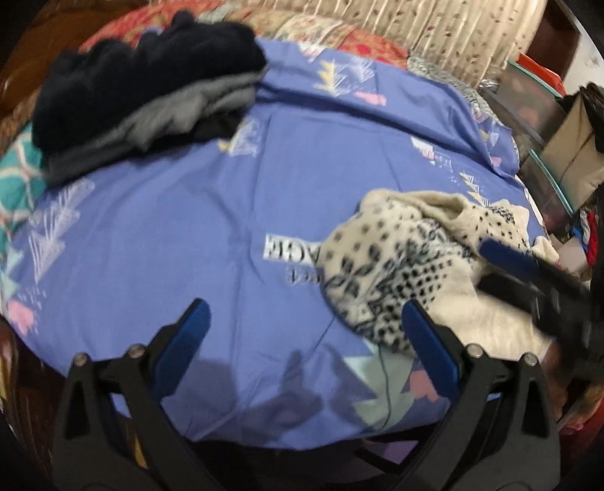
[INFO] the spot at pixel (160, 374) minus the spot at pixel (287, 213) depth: -0.27 m
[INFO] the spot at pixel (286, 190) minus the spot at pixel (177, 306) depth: 0.13 m
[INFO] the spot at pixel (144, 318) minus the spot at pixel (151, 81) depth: -0.05 m
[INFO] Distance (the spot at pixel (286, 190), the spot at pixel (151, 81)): 0.31 m
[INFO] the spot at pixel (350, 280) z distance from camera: 0.26 m
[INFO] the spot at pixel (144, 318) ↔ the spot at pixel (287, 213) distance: 0.24 m
